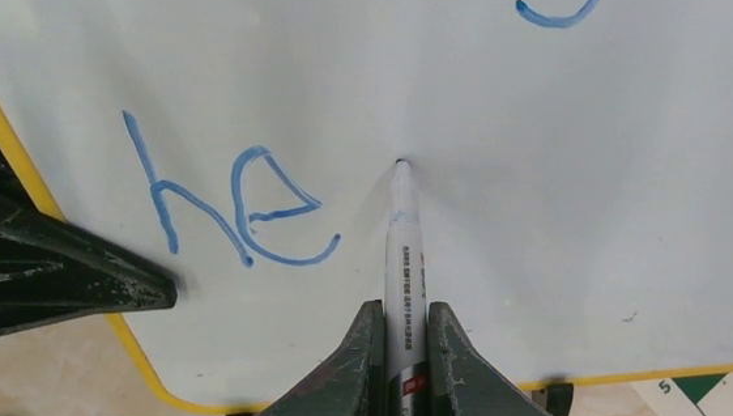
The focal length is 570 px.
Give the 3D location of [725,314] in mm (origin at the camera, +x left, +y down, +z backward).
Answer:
(-159, 47, -231)

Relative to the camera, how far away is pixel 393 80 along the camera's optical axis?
0.526 ft

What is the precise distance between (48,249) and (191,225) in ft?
0.14

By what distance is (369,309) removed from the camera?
126mm

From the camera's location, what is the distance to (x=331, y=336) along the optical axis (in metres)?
0.23

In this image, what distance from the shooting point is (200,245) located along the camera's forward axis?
0.20m

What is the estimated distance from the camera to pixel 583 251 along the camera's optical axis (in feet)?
0.67

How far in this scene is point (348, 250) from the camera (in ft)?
0.67

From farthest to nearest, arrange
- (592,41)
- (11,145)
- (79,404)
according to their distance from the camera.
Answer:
(79,404) > (11,145) > (592,41)

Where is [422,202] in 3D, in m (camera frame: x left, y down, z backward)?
(-0.019, -0.002, -0.190)

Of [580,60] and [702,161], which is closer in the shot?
[580,60]

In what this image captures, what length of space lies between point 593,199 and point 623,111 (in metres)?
0.04

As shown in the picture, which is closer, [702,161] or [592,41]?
[592,41]

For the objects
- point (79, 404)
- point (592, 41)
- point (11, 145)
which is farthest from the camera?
point (79, 404)

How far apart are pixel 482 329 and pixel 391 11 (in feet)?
0.46

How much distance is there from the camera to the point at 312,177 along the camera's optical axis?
18.3cm

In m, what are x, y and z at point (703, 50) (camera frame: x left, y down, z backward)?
(-0.096, -0.045, -0.153)

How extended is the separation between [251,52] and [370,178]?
5.3 cm

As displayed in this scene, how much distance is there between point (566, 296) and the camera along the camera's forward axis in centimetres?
22.2

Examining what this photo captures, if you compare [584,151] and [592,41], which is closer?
[592,41]

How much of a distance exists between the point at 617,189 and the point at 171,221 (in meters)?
0.15

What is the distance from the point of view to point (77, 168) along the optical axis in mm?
180

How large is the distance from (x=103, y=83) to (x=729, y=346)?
27.4 centimetres
